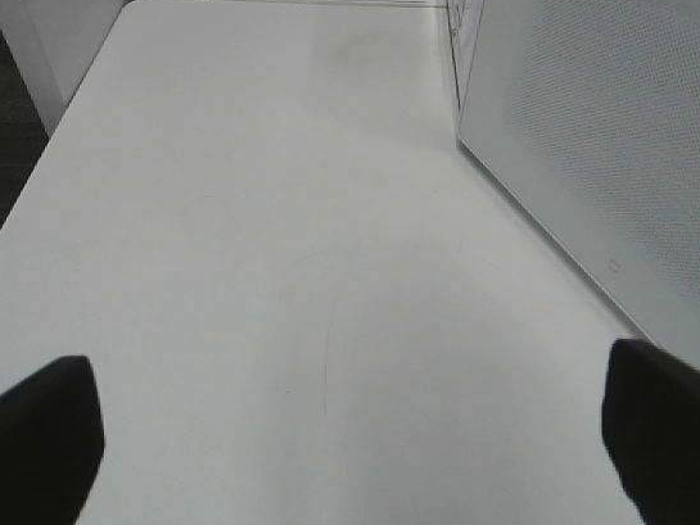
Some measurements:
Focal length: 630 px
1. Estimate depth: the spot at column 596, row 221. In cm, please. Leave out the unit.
41.3
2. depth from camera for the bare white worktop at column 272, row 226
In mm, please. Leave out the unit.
475
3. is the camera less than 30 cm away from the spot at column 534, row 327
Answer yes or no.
no
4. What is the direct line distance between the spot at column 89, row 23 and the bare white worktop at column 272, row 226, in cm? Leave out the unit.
30.7
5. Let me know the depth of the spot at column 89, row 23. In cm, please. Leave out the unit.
60.0
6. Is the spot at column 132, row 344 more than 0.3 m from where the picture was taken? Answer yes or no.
yes
